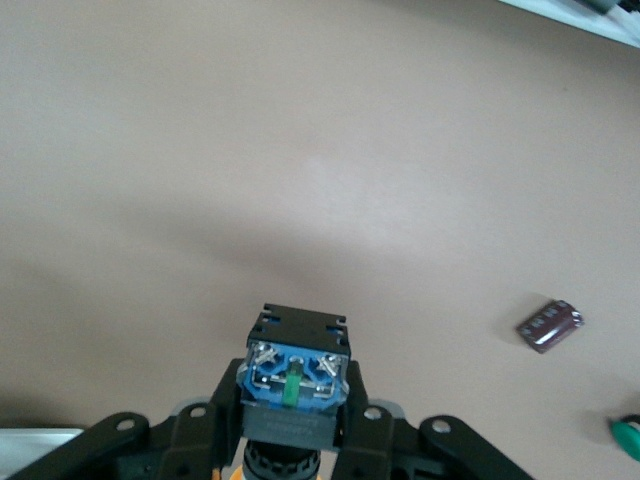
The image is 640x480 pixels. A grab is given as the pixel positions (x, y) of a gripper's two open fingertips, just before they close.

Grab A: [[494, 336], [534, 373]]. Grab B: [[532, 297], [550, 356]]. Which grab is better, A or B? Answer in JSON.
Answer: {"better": "B", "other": "misses"}

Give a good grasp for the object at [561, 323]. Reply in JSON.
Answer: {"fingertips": [[529, 302], [561, 345]]}

